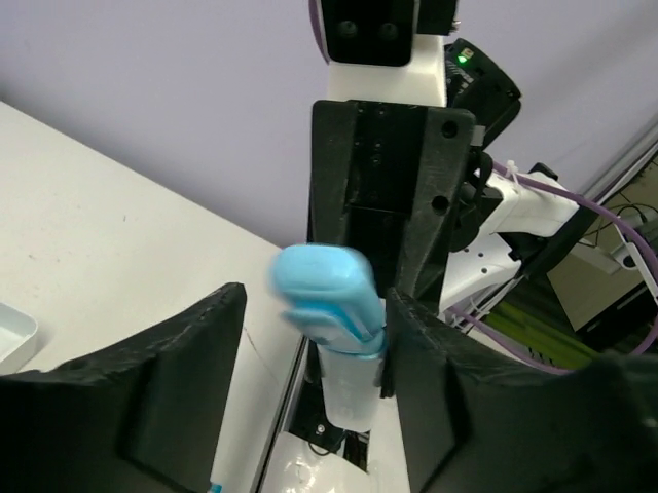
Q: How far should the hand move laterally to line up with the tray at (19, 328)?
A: left: 33 cm
